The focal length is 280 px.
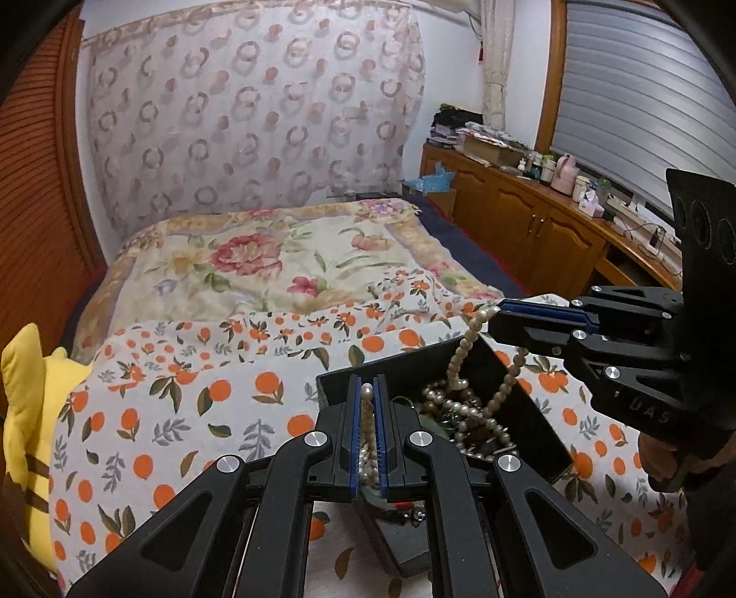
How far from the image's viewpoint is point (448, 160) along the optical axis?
67.30 inches

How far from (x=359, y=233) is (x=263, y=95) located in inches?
47.77

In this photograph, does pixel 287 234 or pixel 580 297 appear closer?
pixel 580 297

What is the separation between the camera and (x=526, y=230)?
1.298 metres

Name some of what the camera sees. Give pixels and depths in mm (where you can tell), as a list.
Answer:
- pearl strand (367, 416)
- floral quilt (258, 258): 876 mm
- black open box (543, 428): 151 mm
- orange-print sheet (193, 414): 187 mm

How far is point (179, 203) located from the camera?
4.817ft

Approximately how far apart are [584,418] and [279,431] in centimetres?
28.7

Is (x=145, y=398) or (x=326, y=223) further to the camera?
(x=326, y=223)

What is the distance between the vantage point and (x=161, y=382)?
20.1 centimetres

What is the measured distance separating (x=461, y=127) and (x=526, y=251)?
1026 millimetres

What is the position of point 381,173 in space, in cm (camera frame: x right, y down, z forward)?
(10.1, -102.4, 190.4)

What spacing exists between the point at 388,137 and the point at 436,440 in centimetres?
209.6

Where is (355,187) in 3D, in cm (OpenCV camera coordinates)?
(-9.1, -91.2, 192.3)

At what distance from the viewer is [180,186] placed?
1403 millimetres

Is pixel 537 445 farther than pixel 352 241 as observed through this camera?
No

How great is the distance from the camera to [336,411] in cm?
9.7

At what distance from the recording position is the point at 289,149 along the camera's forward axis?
5.190 ft

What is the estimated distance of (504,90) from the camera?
137.8 centimetres
